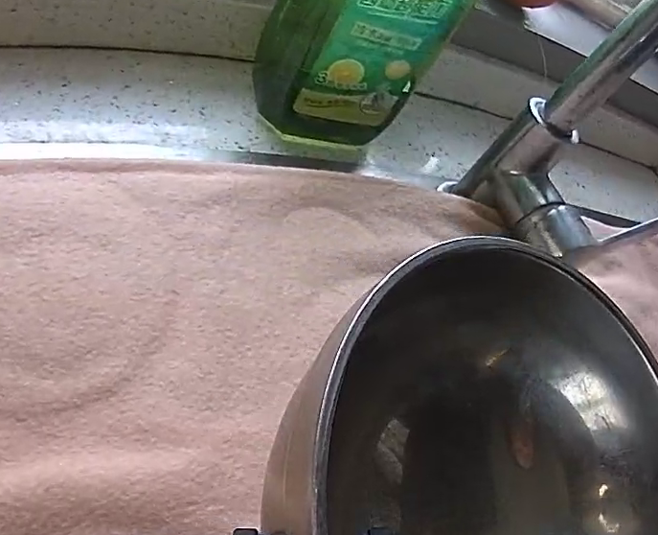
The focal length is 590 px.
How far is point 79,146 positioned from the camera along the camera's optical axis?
294 mm

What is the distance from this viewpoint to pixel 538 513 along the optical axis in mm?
166

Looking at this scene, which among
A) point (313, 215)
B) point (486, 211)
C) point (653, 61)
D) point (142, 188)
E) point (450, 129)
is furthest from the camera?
point (653, 61)

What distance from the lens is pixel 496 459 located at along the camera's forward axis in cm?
17.0

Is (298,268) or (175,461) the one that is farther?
(298,268)

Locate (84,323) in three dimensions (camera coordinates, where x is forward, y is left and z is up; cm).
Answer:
(21.2, 9.3, -1.9)

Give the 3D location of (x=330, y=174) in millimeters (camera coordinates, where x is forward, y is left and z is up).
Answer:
(309, -1, 50)

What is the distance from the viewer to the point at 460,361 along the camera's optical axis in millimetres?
172

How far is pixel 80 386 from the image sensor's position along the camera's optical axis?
0.647 feet

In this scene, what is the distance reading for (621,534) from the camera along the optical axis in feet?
0.528

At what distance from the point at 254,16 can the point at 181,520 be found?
315mm

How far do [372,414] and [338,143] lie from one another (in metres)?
0.252

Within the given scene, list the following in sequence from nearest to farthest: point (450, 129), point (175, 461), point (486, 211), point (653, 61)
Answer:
point (175, 461), point (486, 211), point (450, 129), point (653, 61)

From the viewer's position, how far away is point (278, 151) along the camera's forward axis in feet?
1.172

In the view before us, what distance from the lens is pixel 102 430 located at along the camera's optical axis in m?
0.192

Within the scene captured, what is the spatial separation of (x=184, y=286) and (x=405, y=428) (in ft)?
0.392

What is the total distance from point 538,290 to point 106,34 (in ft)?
1.026

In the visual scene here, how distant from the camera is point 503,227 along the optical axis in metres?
0.339

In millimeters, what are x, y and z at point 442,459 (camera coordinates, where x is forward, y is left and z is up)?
(163, -34, -55)

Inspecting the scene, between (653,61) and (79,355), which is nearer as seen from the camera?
(79,355)

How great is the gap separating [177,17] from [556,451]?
1.083 feet

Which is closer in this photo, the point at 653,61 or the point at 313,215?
the point at 313,215

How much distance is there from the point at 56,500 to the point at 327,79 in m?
0.258
